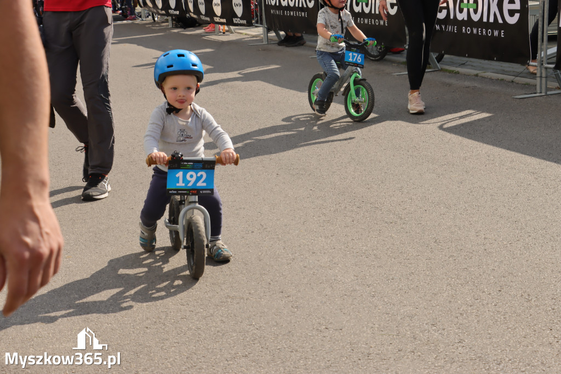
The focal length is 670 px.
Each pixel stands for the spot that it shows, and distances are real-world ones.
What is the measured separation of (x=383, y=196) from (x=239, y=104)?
4.18 metres

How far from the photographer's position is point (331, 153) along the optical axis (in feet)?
21.4

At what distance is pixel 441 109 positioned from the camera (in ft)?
26.3

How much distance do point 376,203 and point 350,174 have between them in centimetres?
79

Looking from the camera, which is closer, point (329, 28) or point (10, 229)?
point (10, 229)

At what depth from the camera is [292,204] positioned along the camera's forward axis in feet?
17.1

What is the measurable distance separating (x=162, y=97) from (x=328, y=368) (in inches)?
299

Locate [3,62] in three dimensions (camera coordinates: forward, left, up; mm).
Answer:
(1139, 471, 210)

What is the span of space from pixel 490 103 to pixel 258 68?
16.1ft

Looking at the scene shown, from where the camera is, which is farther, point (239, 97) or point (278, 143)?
point (239, 97)

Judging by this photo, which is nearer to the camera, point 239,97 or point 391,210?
point 391,210

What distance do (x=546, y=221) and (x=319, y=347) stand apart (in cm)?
219

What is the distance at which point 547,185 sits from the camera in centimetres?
522

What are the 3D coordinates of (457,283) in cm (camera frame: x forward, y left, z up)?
(380, -100, -55)

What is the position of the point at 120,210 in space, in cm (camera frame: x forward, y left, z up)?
(532, 127, -19)

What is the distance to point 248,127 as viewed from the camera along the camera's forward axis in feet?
25.5

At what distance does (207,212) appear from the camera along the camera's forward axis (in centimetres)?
401

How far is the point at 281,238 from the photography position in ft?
15.1

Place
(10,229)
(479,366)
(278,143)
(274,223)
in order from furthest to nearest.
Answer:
(278,143)
(274,223)
(479,366)
(10,229)

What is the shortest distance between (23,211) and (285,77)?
9.88 meters

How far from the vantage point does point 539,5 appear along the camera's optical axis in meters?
8.23

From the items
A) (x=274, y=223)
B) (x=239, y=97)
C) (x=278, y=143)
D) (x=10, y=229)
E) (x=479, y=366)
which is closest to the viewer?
(x=10, y=229)

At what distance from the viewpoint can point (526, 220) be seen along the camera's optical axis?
15.2 feet
